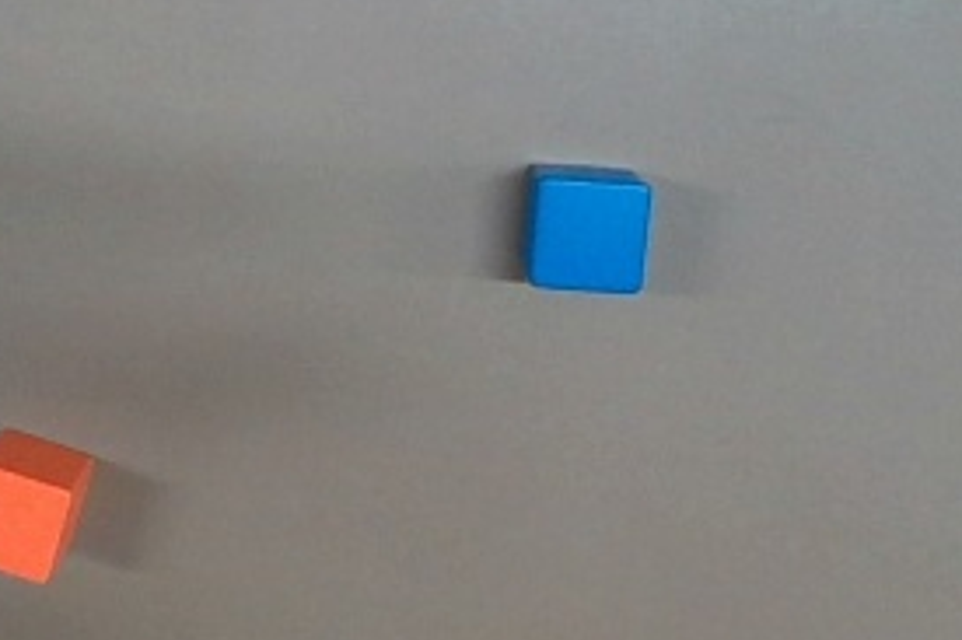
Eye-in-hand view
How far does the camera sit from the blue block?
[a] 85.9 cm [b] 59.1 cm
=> [b]
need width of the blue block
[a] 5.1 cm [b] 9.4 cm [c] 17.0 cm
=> [a]
